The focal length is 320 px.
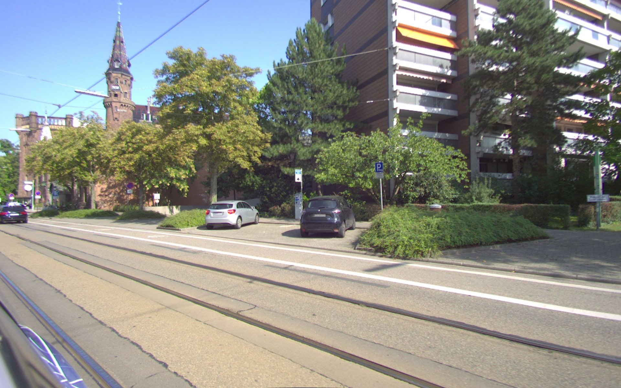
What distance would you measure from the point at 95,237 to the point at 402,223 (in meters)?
13.7

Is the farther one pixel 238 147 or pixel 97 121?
pixel 97 121

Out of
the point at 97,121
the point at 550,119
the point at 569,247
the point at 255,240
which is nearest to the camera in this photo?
the point at 569,247

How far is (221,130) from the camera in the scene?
19.2 metres

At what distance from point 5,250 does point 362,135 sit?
17823 millimetres

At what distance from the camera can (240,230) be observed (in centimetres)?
1675

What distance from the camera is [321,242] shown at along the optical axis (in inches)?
442

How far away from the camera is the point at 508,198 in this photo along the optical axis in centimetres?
1950

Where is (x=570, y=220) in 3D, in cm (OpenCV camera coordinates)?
(993, 103, 1212)

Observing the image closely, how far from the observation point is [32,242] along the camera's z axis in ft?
41.8

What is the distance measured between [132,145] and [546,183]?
28.9m

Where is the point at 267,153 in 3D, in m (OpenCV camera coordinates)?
(-2.70, -2.74, 22.93)

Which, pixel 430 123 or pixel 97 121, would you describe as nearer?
pixel 430 123

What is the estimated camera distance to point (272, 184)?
2332cm

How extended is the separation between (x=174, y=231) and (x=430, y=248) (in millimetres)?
12809

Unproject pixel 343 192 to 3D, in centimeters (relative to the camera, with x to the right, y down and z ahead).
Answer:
(283, -2, 2381)

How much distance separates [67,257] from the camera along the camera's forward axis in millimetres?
9099

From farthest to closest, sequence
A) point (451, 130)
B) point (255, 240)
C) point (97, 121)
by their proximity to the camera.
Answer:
point (97, 121) → point (451, 130) → point (255, 240)

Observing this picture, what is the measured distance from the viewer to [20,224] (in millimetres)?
24017

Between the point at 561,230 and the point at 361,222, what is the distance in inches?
343

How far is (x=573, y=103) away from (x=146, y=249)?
20036mm

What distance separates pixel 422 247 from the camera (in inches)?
317

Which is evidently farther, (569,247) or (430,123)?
(430,123)
